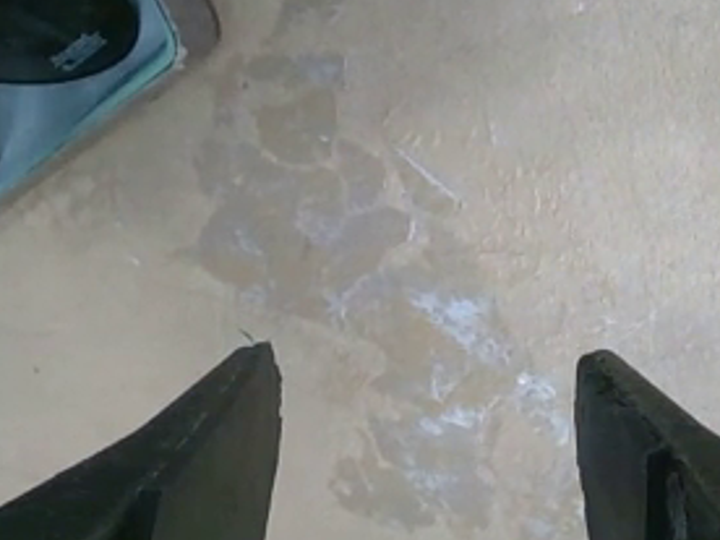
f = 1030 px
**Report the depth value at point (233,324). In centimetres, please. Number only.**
32.0

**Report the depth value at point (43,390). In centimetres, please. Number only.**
40.3

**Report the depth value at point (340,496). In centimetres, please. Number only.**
32.4

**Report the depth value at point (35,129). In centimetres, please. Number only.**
31.9

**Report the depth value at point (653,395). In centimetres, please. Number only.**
12.6

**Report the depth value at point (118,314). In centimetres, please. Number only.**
35.4

